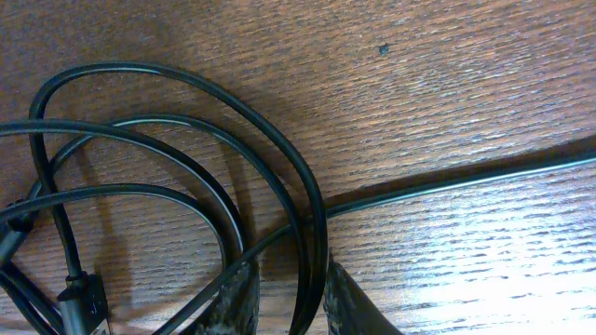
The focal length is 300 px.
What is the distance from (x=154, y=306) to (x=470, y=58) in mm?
132

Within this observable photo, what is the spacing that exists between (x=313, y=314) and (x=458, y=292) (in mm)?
46

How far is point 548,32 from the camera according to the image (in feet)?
0.259

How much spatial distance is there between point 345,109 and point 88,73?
82 mm

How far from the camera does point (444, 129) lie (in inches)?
3.40

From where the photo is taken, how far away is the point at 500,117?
0.084m

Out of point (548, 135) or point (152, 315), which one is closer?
point (548, 135)

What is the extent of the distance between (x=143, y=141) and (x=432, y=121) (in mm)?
86

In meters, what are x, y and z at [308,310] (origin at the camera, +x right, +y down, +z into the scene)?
(0.004, 0.045, 0.095)

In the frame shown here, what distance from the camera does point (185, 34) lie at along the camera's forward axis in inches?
3.67

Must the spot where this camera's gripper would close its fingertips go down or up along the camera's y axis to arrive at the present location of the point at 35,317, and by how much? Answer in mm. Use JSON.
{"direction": "down", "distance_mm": 23}

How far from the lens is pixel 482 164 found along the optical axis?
86 millimetres

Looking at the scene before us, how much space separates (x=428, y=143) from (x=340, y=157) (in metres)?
0.026

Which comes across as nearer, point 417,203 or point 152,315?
point 417,203

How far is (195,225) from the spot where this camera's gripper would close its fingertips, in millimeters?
38

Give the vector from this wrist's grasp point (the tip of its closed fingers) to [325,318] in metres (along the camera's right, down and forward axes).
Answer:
(0.010, 0.016, 0.006)

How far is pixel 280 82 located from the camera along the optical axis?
91mm

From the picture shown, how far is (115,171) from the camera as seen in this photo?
104 mm

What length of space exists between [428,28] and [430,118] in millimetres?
25

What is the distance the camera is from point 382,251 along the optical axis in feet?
0.310

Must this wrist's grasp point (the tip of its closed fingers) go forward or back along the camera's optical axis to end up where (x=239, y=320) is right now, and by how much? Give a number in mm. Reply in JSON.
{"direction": "back", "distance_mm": 29}

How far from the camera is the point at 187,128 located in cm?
9.8

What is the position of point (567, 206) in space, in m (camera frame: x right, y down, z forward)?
(0.077, 0.011, 0.084)

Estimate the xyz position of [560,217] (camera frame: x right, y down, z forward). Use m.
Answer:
(0.075, 0.014, 0.085)
